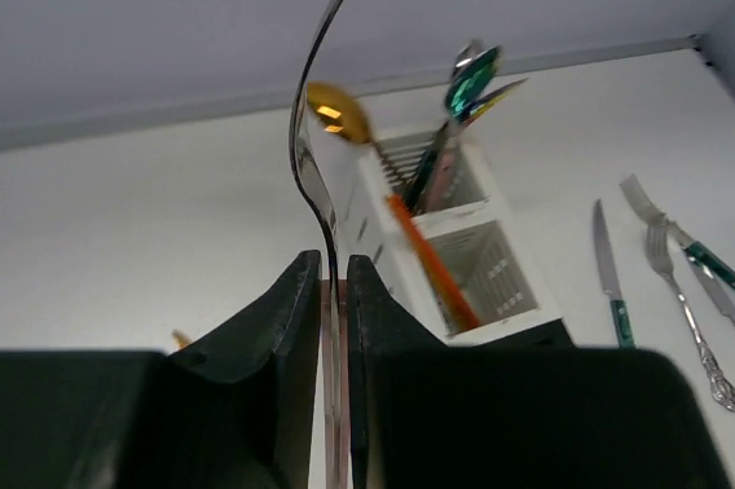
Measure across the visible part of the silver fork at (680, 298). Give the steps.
True size ≈ 19.5 cm
Edges: (650, 225), (728, 411)
Size in the image = sqrt((728 - 650)^2 + (411 - 225)^2) = 202 px
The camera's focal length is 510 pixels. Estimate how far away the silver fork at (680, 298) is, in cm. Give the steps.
Distance = focal length * true size / size in the image = 510 * 19.5 / 202 = 49.2 cm
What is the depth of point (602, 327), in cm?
49.9
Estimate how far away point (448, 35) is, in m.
0.602
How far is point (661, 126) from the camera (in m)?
0.638
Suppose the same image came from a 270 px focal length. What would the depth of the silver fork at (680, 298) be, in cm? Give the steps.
Distance = focal length * true size / size in the image = 270 * 19.5 / 202 = 26.1 cm
